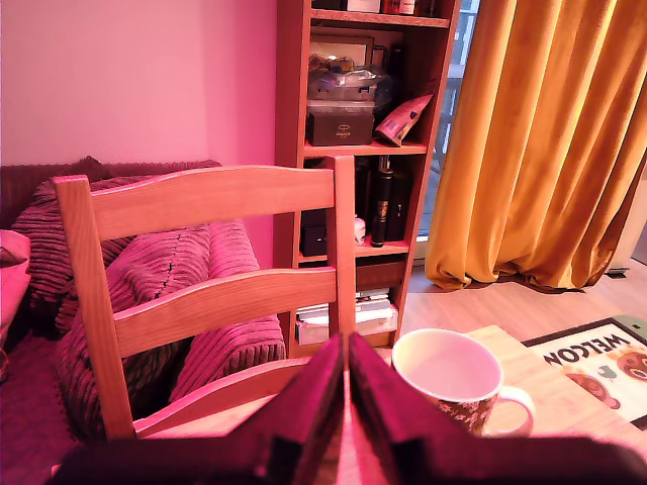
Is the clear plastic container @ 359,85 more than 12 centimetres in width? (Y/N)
N.

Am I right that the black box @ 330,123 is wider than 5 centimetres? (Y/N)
Y.

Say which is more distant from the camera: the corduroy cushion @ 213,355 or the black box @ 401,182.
The farther one is the black box.

